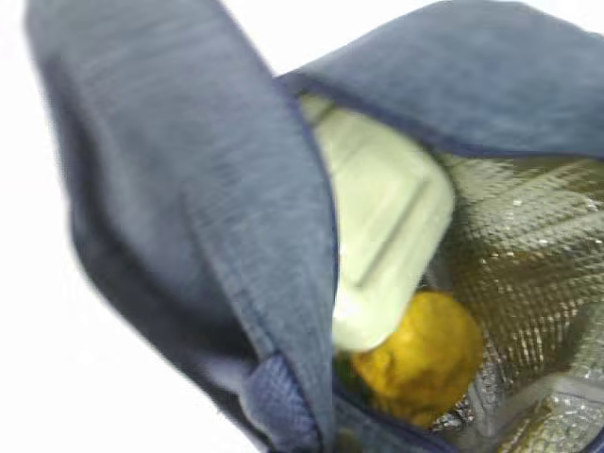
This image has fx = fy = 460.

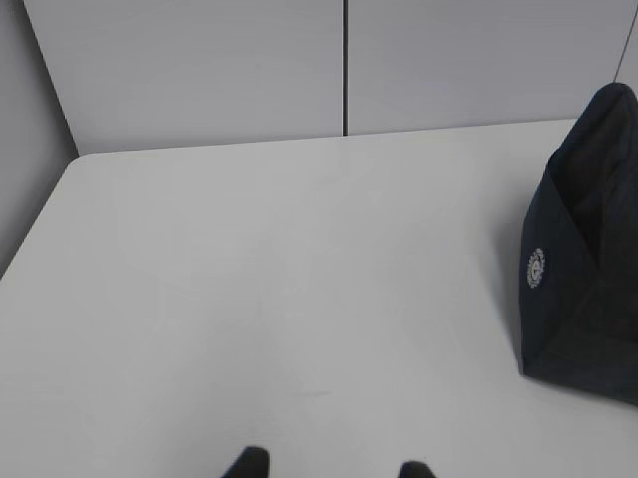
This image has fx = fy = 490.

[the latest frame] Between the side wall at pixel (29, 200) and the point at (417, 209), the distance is 472 millimeters.
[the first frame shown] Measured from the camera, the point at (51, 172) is 328 millimeters away.
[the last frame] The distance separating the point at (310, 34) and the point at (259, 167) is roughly 177 millimeters.
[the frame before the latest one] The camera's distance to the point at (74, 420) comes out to 314 millimeters.
